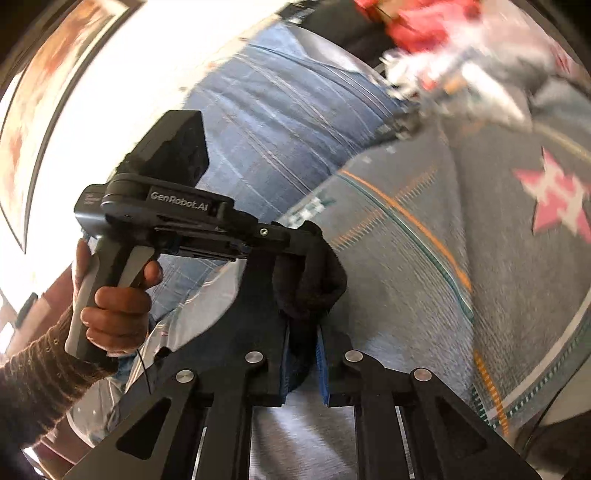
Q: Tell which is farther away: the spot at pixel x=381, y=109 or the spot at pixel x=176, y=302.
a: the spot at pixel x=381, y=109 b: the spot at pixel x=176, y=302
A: b
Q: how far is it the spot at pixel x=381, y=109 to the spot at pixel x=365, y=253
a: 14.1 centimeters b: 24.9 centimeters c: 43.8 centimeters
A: c
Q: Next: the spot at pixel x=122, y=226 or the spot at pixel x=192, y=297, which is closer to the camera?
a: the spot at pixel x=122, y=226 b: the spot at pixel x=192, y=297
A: a
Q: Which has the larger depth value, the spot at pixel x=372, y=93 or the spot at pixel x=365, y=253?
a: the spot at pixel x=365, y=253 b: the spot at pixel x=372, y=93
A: b
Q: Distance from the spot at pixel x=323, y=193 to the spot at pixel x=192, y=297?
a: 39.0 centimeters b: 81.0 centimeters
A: a
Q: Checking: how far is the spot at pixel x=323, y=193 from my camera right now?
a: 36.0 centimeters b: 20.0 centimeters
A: a
